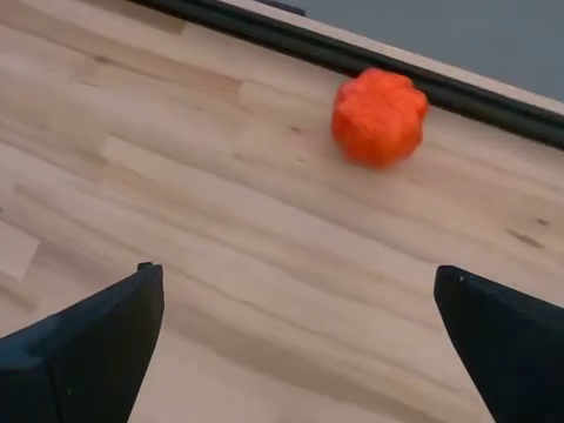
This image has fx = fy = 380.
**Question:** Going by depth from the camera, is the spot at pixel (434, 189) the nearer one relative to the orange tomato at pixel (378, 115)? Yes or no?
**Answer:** no

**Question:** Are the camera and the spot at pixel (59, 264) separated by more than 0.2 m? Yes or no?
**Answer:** yes

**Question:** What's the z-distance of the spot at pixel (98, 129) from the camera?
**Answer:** About 36.7 cm.

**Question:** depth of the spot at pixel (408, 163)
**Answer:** Maybe 34.1 cm.

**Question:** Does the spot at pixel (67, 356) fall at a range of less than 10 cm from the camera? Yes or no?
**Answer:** yes

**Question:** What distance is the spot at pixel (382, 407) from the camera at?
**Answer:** Estimated at 31.6 cm.

